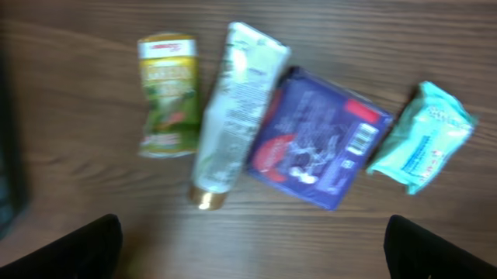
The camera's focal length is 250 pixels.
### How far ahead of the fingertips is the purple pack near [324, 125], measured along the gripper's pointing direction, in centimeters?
roughly 17.2cm

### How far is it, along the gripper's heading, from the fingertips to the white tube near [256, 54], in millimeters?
roughly 212mm

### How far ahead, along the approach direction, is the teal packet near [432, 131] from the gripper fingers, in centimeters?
roughly 19.8cm

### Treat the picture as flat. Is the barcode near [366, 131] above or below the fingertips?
above

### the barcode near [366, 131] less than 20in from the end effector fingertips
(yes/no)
yes

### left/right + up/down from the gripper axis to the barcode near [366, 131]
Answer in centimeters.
right: 12.4cm; down: 3.6cm

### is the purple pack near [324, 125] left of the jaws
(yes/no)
no

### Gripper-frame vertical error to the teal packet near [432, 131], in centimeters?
down: 4.8cm

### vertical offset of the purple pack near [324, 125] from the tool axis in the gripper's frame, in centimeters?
down: 2.9cm

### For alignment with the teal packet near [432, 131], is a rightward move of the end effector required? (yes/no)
yes

